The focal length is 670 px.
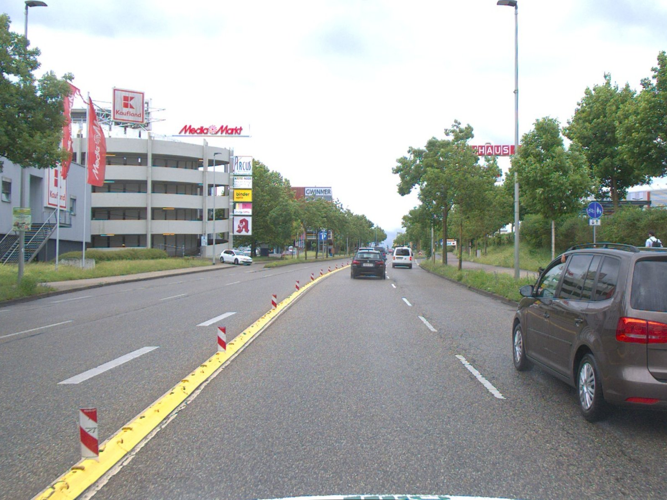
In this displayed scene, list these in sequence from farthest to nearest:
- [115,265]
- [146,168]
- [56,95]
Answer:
1. [146,168]
2. [115,265]
3. [56,95]

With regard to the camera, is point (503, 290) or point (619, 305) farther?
point (503, 290)

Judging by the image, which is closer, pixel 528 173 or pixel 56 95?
pixel 528 173

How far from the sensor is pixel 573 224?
46340mm

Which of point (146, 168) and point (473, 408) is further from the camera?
point (146, 168)

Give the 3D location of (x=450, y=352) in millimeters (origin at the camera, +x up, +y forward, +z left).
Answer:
(-1508, 10303, -1797)

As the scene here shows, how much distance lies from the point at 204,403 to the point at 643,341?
4113 mm

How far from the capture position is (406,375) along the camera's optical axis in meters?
8.28

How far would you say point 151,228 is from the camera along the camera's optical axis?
76.1 metres

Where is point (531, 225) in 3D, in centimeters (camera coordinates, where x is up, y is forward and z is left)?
(203, 5782, -1720)

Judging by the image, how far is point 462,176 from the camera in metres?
38.5

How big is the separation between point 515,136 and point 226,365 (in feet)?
61.3

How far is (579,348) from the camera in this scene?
21.8 feet

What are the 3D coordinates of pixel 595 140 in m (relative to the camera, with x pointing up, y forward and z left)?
(7.33, 46.31, -18.36)

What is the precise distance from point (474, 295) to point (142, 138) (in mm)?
64075

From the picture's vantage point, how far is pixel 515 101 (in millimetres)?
24818

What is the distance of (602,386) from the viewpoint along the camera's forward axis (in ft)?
19.4

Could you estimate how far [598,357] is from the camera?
240 inches

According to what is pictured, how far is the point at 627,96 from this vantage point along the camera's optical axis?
47454 mm

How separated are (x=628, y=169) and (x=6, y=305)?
135 ft

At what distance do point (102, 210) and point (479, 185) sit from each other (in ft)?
168

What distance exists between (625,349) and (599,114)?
4581 centimetres

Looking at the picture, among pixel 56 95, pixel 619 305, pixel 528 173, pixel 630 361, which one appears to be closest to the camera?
pixel 630 361
